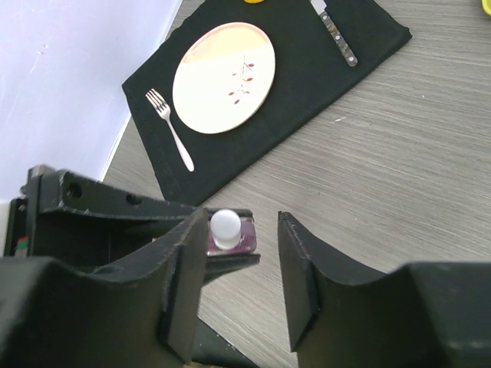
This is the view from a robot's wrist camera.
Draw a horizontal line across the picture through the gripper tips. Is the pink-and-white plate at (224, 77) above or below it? In the picture, the pink-and-white plate at (224, 77) is above the gripper tips.
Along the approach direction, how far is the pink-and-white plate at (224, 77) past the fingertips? The pink-and-white plate is 405 millimetres ahead.
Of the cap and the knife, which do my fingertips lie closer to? The cap — that one's closer.
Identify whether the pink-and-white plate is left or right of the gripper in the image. Going by the photo, left.
